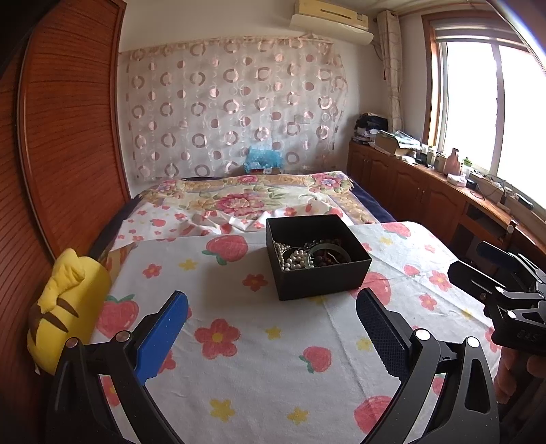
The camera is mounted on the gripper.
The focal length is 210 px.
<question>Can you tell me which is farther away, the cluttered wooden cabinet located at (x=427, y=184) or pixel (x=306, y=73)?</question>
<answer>pixel (x=306, y=73)</answer>
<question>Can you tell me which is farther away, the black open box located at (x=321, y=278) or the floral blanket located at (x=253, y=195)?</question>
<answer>the floral blanket</answer>
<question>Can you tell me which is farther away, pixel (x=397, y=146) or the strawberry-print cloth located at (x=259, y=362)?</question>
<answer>pixel (x=397, y=146)</answer>
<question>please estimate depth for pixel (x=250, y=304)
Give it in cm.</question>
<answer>26.8 centimetres</answer>
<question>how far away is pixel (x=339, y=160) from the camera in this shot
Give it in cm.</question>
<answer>220.0 centimetres</answer>
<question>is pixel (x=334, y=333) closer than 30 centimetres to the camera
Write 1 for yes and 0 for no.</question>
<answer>1</answer>
